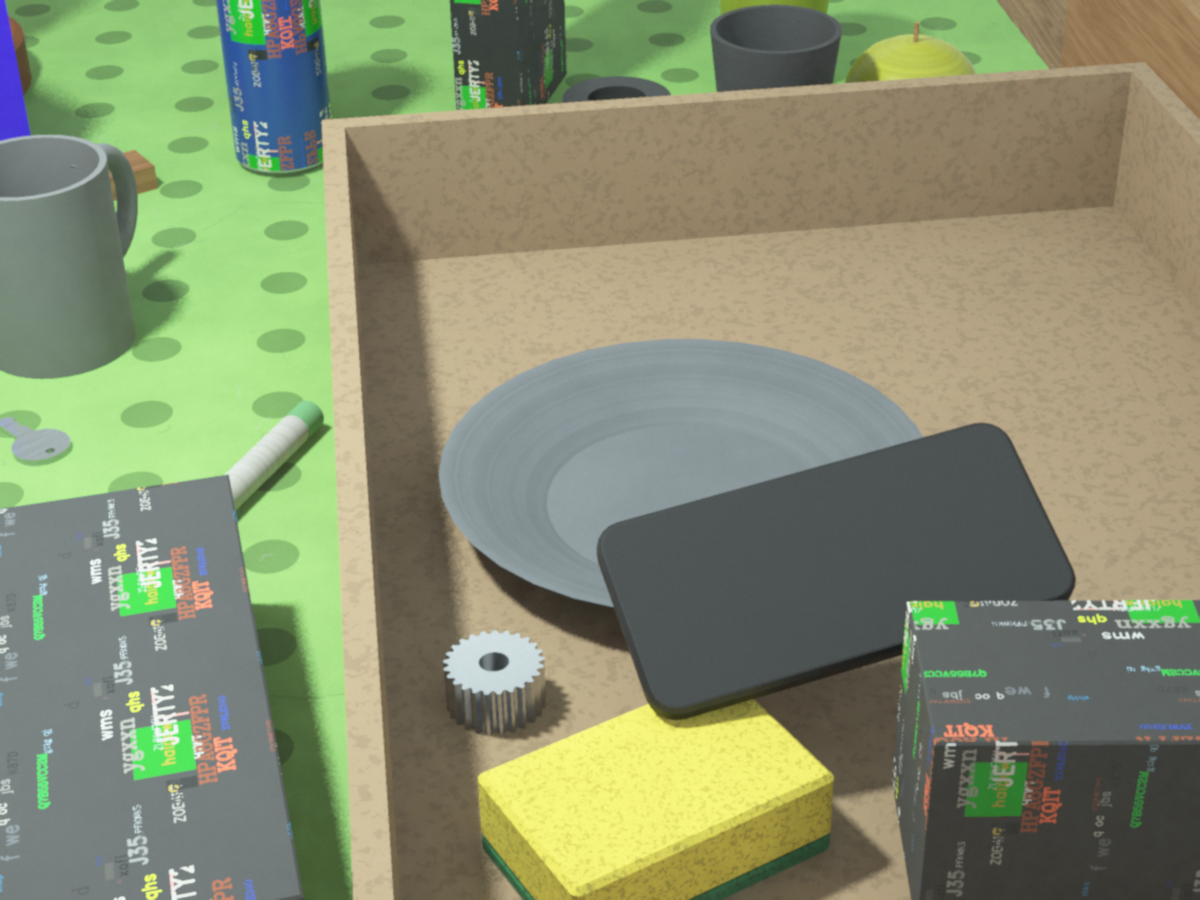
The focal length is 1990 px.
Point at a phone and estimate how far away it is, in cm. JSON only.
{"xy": [824, 567], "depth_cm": 65.3}
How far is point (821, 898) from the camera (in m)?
0.61
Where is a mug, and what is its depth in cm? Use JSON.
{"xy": [64, 255], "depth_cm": 85.8}
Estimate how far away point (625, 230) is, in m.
0.97
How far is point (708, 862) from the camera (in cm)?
59.8
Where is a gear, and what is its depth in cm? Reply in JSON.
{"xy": [495, 682], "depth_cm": 67.2}
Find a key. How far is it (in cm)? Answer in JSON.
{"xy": [36, 443], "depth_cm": 83.6}
